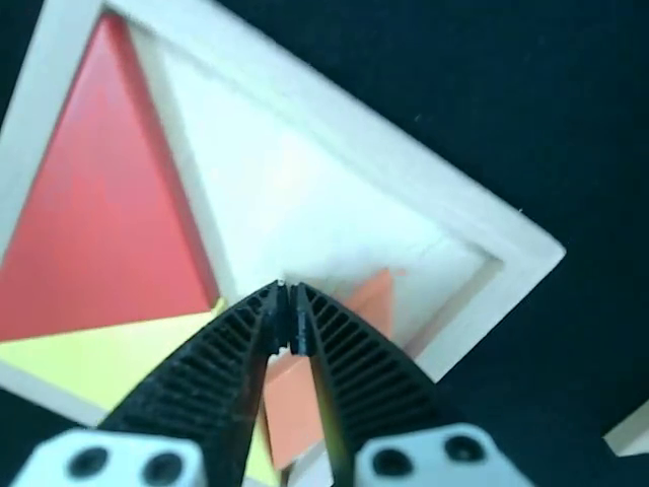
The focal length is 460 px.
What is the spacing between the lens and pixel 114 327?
124mm

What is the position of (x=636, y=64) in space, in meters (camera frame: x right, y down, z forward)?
(0.069, -0.037, 0.099)

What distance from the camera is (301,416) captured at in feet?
0.453

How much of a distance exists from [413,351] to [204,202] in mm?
70

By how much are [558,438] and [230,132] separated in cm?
13.7

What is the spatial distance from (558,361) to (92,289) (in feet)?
0.426

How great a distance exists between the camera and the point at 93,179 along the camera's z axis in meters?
0.105

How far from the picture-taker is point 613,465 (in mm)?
151

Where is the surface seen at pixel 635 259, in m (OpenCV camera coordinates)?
(0.082, 0.006, 0.119)

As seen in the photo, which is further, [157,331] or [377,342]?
[157,331]

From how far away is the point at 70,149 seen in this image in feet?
0.336

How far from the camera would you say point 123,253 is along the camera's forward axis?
4.47 inches

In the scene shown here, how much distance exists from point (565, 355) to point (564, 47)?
0.084m

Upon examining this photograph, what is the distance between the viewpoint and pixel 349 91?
104 millimetres

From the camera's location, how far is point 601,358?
13.3 cm

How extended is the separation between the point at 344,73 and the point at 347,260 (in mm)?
47

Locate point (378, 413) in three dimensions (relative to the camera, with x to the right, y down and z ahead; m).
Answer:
(0.011, 0.033, 0.085)

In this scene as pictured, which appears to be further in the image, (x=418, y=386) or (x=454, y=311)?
(x=454, y=311)

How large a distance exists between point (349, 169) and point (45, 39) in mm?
69

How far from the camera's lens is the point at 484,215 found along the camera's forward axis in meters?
0.108

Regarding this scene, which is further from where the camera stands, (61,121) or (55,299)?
(55,299)
